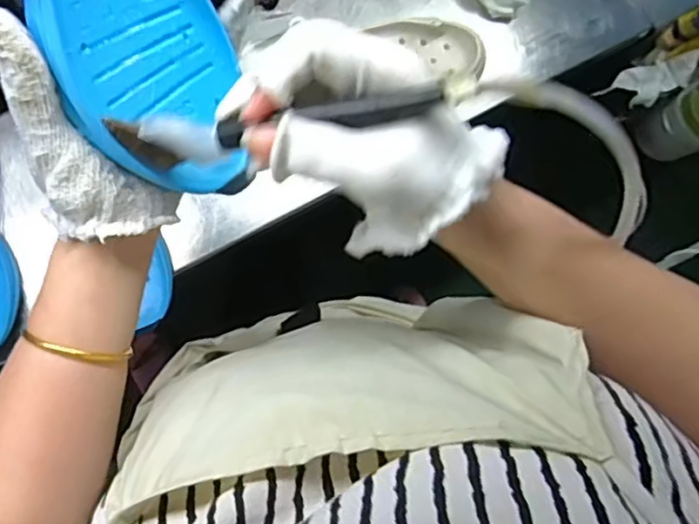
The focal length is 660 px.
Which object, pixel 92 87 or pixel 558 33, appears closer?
pixel 92 87

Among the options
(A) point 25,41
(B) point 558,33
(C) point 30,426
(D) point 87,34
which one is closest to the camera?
(A) point 25,41

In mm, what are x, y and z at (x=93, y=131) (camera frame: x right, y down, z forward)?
(-122, -62, 291)

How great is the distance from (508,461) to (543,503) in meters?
0.020

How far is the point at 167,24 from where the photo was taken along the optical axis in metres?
0.314

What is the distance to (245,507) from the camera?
0.251 metres

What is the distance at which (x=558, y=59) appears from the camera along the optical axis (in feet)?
2.445

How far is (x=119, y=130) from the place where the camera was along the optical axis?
29.1 cm

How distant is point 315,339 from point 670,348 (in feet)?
0.523

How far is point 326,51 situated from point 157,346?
3.710 ft

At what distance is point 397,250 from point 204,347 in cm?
28.3

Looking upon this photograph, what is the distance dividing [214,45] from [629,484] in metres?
0.260

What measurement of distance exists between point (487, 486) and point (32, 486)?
8.43 inches

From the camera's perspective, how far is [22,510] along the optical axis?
30.4 cm

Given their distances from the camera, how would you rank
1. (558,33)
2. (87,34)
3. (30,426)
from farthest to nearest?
1. (558,33)
2. (30,426)
3. (87,34)

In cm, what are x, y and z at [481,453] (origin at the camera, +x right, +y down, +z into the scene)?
(4.2, 6.4, 24.8)

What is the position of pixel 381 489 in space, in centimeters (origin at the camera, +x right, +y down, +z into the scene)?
(0.8, 7.5, 23.6)

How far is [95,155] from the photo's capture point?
0.300m

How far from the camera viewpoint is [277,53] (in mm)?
274

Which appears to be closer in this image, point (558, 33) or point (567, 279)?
point (567, 279)

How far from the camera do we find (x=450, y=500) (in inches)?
8.77

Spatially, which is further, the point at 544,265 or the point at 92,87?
the point at 544,265

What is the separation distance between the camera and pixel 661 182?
1.968 feet
